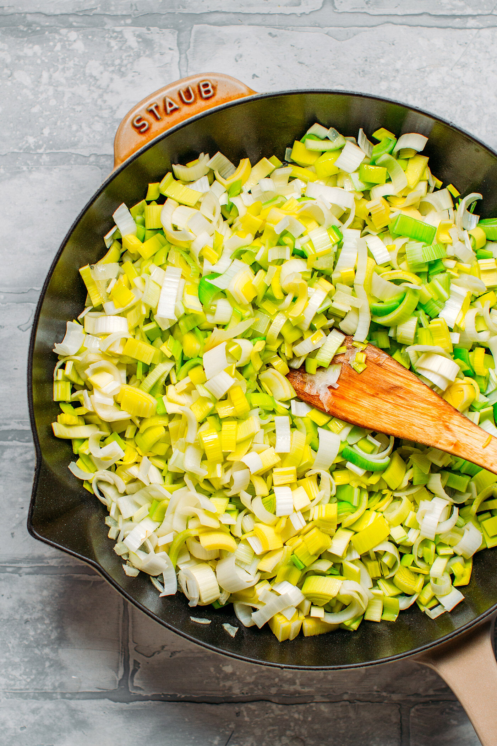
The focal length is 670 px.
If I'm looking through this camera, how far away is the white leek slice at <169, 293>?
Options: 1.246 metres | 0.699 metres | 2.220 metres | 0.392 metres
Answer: 0.392 metres
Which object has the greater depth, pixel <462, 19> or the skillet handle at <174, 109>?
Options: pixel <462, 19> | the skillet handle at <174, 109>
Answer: pixel <462, 19>
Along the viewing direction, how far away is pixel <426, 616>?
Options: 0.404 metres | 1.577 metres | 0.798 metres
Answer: 0.404 metres
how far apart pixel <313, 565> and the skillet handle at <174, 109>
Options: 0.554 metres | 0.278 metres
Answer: 0.278 metres
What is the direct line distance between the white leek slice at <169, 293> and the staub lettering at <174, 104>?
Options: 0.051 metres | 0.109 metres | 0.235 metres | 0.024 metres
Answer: 0.109 metres
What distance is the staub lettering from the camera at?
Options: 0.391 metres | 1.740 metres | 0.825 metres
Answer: 0.391 metres
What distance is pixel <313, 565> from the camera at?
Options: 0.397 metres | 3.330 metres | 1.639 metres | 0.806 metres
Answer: 0.397 metres
